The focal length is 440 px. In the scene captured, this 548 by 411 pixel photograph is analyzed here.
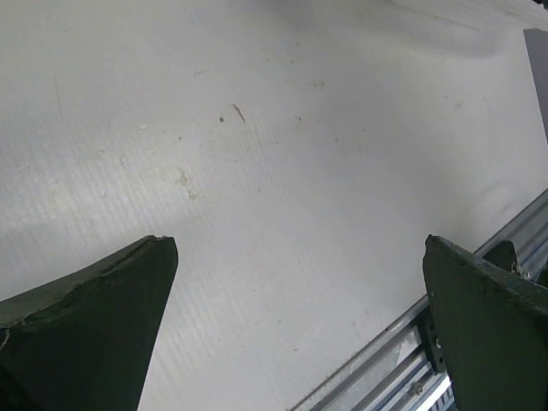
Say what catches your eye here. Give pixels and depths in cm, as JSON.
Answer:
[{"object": "table", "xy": [272, 144], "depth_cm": 34.3}]

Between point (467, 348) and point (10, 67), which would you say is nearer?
point (467, 348)

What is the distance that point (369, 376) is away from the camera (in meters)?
0.401

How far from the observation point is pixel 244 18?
1.084ft

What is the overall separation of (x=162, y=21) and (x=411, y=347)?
0.372m

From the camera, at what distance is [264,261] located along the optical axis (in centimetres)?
33.6

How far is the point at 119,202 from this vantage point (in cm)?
27.8

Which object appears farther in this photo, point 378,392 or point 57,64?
point 378,392

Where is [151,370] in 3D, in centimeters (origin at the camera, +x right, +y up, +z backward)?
(-7.9, -10.7, -28.7)

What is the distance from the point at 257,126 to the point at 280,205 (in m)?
0.064

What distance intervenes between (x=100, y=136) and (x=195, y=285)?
11.6 centimetres

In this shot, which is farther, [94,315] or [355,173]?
[355,173]

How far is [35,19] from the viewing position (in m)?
0.254

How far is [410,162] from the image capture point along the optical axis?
43.5cm

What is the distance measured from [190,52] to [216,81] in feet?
0.086

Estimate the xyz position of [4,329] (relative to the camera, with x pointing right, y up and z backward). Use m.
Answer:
(-0.043, -0.020, -0.072)

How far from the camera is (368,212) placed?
15.73 inches

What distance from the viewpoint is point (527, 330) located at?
0.079m
